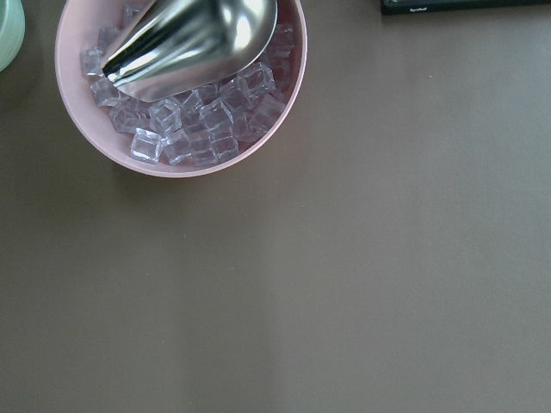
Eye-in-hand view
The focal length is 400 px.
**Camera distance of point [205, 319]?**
40.4 cm or so.

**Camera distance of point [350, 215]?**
39.9 cm or so.

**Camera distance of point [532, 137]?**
39.1 cm or so.

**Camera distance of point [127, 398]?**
40.6 cm or so.

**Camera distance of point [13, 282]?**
41.8 cm or so.

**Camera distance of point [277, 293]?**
40.1 cm or so.

